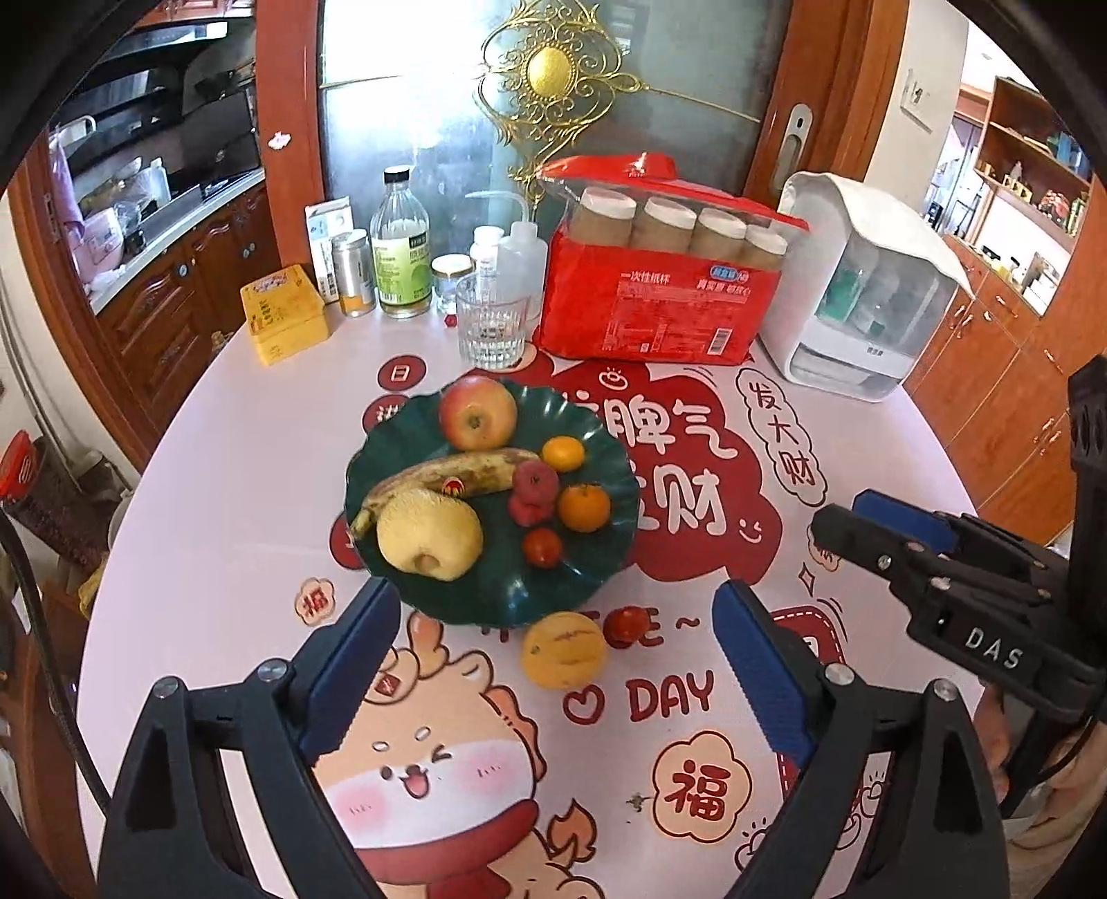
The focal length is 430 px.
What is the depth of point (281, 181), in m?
0.400
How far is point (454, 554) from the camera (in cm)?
26.8
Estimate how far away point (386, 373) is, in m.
0.442
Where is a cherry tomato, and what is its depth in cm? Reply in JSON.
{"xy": [628, 624], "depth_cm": 28.4}
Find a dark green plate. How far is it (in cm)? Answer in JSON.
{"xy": [596, 443], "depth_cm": 38.3}
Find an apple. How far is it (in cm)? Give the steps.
Position in the image: (478, 413)
Endpoints: (439, 415), (518, 411)
Size in the image = sqrt((518 - 439)**2 + (415 - 411)**2) = 79 px
True size ~ 6.6 cm
Distance = focal length * true size / size in the image = 430 * 6.6 / 79 = 35.9 cm
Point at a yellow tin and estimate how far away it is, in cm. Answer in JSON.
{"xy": [284, 313], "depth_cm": 42.5}
